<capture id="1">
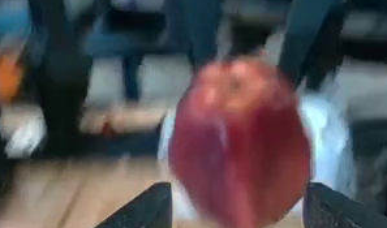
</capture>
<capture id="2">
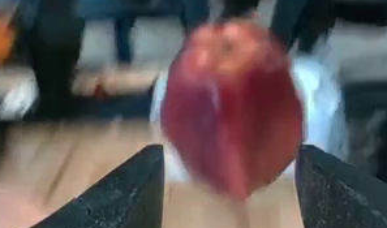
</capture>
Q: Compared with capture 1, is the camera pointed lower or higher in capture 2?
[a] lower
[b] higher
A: a
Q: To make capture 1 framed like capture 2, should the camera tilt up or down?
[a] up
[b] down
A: b
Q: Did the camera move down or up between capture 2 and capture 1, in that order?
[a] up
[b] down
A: a
